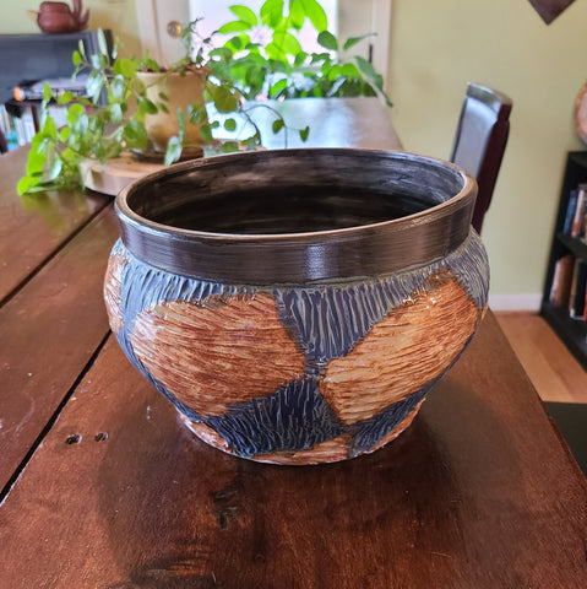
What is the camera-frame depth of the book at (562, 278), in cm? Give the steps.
Opposite edges: (565, 255), (558, 307)
Real size parallel to the image plane ~ 21.2 cm
Size in pixels = sqrt((565 - 558)**2 + (307 - 255)**2) = 52 px
Focal length ~ 600 px
Depth = focal length * real size / size in pixels = 600 * 21.2 / 52 = 244.6 cm
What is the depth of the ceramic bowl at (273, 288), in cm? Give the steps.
Opposite edges: (103, 300), (488, 300)
Real size parallel to the image plane ~ 19.8 cm
Size in pixels = 488 - 103 = 385 px
Depth = focal length * real size / size in pixels = 600 * 19.8 / 385 = 30.9 cm
